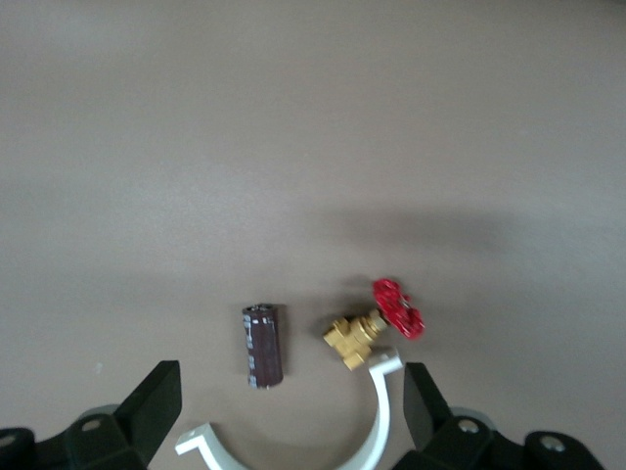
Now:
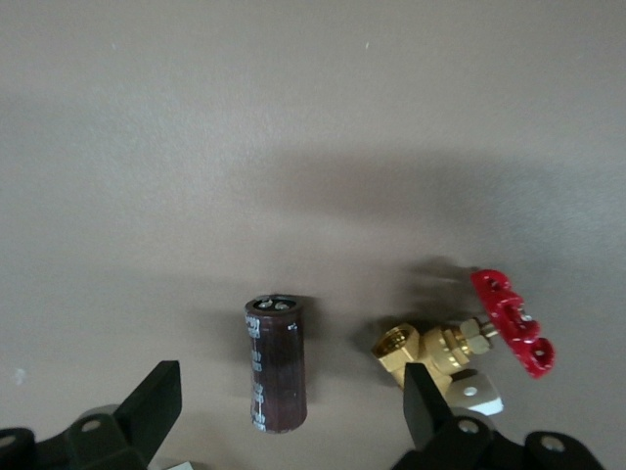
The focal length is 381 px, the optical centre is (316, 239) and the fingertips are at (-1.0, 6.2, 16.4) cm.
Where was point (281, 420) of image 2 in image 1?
[266, 379]
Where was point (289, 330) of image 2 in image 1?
[268, 322]
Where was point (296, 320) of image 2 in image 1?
[273, 316]
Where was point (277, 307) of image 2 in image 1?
[261, 309]
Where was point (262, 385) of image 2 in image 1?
[253, 357]
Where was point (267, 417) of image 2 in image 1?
[257, 378]
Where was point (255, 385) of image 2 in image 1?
[249, 357]
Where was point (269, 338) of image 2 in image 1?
[256, 327]
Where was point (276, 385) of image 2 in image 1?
[262, 356]
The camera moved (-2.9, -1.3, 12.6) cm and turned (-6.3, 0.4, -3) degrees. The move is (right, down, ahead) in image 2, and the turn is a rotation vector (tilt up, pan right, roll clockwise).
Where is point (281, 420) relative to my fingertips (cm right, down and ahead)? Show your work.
Match in image 1: (266, 379)
Lens distortion: small
Corrected for the turn = (266, 379) rotated by (6.3, -0.4, 3) degrees = (259, 331)
Parallax in y = 331 - 420 = -89 px
Pixels from centre = 331 - 239 = 92 px
Depth = (focal length * move down - pixels from centre * move ahead) / parallax = (381 * (-1.3) - 92 * 12.6) / (-89) = (-495.3 - 1159.2) / (-89) = -1654.5 / (-89) = 18.6 cm
Right of the camera = (x - centre x) * depth / focal length = (281 - 316) * 18.6 / 381 = -1.7 cm
Down from the camera = (y - centre y) * depth / focal length = (420 - 239) * 18.6 / 381 = 8.8 cm
Offset = (right, down, depth) - fingertips = (-1.7, 8.8, 18.6) - (-1.0, 6.2, 16.4) = (-0.7, 2.6, 2.2) cm
Would the fingertips close on that exact spot? no
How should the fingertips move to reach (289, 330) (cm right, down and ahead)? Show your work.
Match in image 1: (268, 322)
Lens distortion: small
Corrected for the turn = (268, 322) rotated by (6.3, -0.4, 3) degrees = (263, 276)
Parallax in y = 276 - 330 = -54 px
Pixels from centre = 276 - 239 = 37 px
Depth = (focal length * move down - pixels from centre * move ahead) / parallax = (381 * (-1.3) - 37 * 12.6) / (-54) = (-495.3 - 466.2) / (-54) = -961.5 / (-54) = 17.8 cm
Right of the camera = (x - centre x) * depth / focal length = (289 - 316) * 17.8 / 381 = -1.3 cm
Down from the camera = (y - centre y) * depth / focal length = (330 - 239) * 17.8 / 381 = 4.3 cm
Offset = (right, down, depth) - fingertips = (-1.3, 4.3, 17.8) - (-1.0, 6.2, 16.4) = (-0.3, -1.9, 1.4) cm
Would the fingertips close on that exact spot? no
